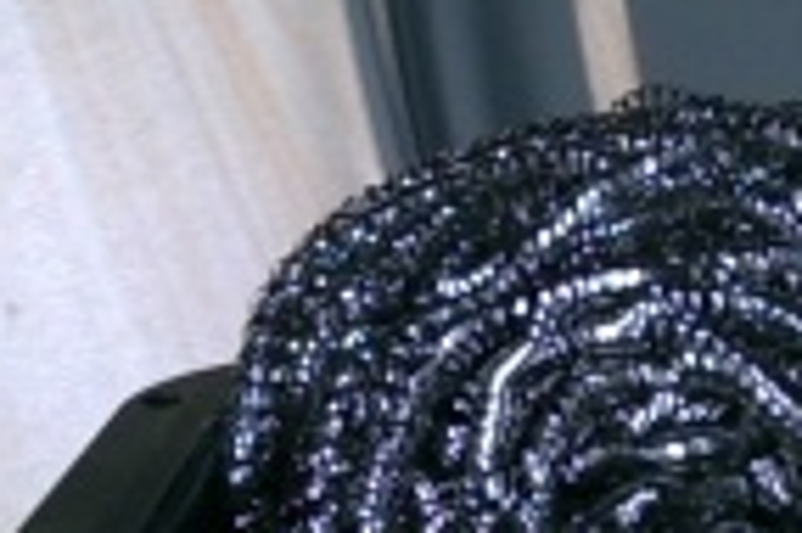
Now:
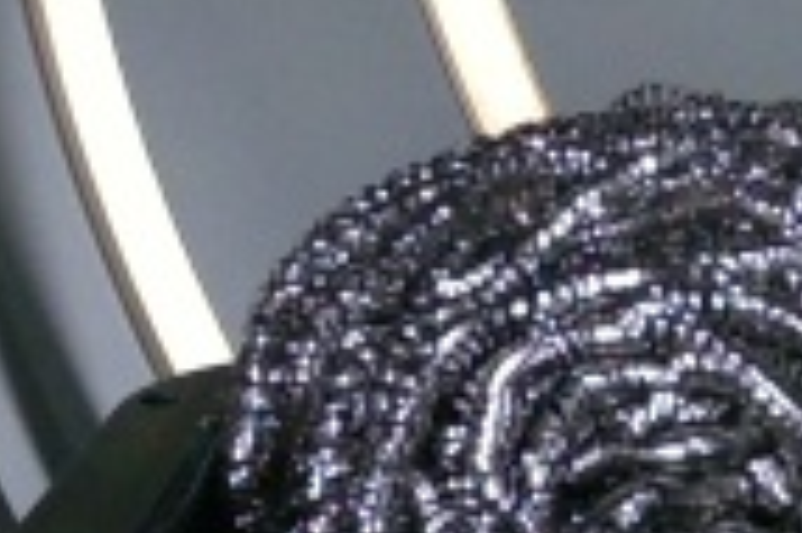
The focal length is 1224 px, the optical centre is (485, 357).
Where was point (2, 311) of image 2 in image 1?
hidden
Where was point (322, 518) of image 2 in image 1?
moved
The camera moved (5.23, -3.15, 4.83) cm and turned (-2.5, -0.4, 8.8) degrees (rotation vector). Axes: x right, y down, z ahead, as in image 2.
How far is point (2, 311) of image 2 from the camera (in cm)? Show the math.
Same point in image 1: hidden, so can't triangulate
Estimated depth ≈ 13.0 cm
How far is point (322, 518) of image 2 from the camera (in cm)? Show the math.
Same point in image 1: it moved, so can't triangulate
Estimated depth ≈ 6.8 cm
